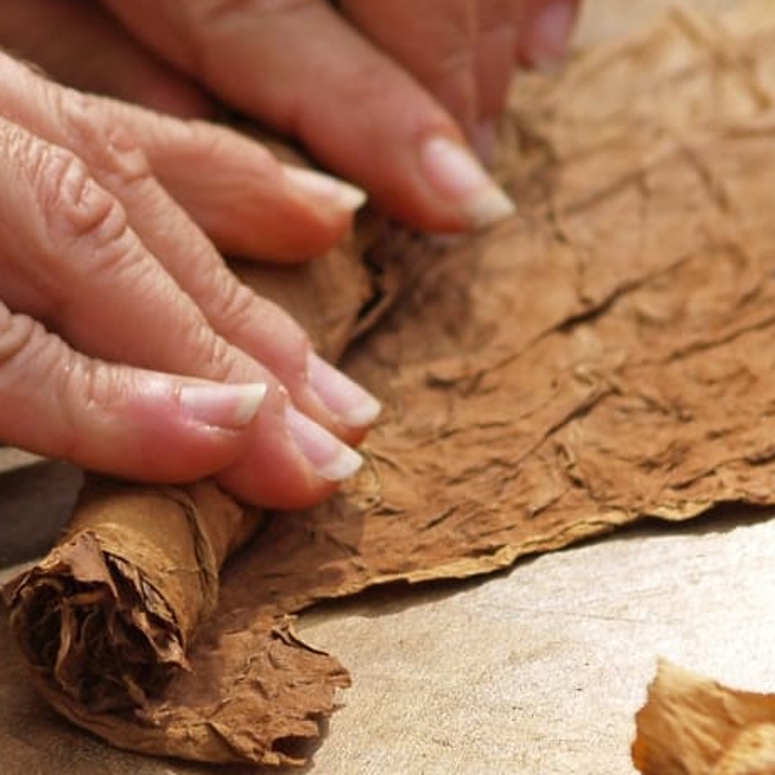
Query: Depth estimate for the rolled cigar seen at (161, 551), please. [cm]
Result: The estimated depth of the rolled cigar seen at (161, 551) from the camera is 50.5 centimetres.
